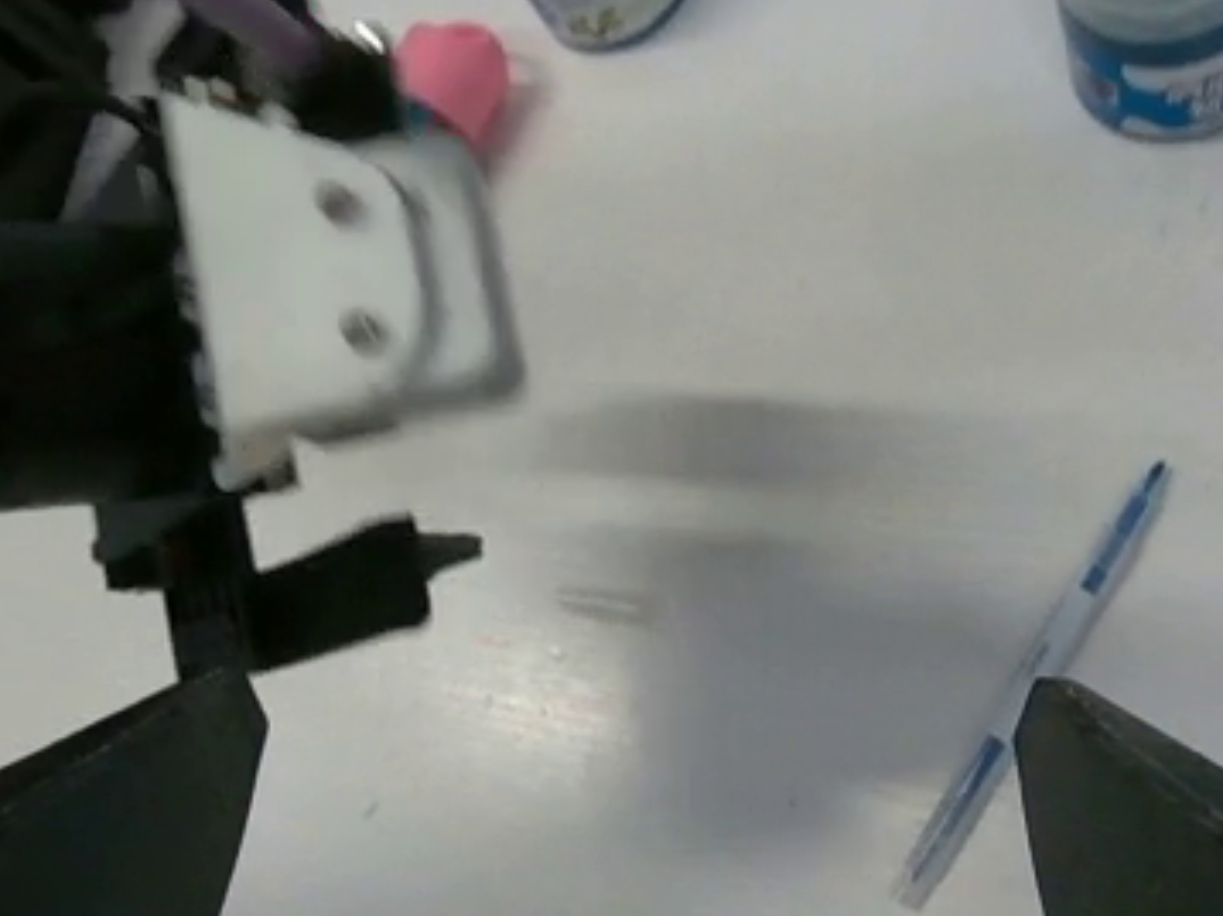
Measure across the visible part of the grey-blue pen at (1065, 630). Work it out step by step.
Physical size ≈ 14.5 cm
Endpoints: (903, 905), (1164, 464)
Size in pixels = √((1164 − 903)² + (905 − 464)²) = 512 px
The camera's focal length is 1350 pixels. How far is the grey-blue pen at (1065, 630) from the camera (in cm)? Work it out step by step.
Depth = focal length × physical size / size in pixels = 1350 × 14.5 / 512 = 38.2 cm
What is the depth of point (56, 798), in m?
0.104
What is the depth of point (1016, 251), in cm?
41.8
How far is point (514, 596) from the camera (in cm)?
45.0
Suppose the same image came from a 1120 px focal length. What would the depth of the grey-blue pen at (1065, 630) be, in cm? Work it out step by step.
Depth = focal length × physical size / size in pixels = 1120 × 14.5 / 512 = 31.7 cm
